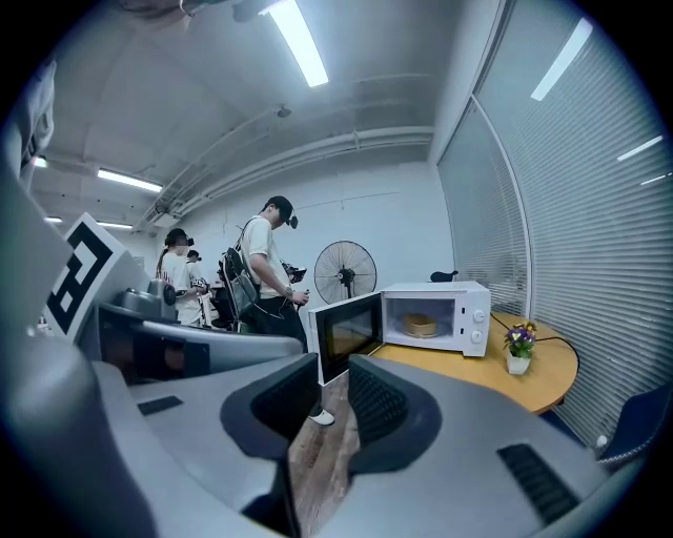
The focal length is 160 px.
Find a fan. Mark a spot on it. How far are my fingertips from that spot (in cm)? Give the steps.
Where the fingertips would meet: pixel (326, 346), depth: about 10.7 cm
Fan: pixel (344, 273), depth: about 176.3 cm
Ahead = object depth - fingertip depth = 176.3 - 10.7 = 165.6 cm
Right of the fingertips: about 9.5 cm
Down from the fingertips: about -3.6 cm
Total distance = sqrt(ahead^2 + right^2 + down^2) = sqrt(165.6^2 + 9.5^2 + (-3.6)^2) = 165.9 cm
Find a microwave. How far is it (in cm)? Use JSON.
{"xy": [445, 316], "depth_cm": 62.9}
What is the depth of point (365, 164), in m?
2.12
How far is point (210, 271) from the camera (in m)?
2.83
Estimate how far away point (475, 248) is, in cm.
118.7
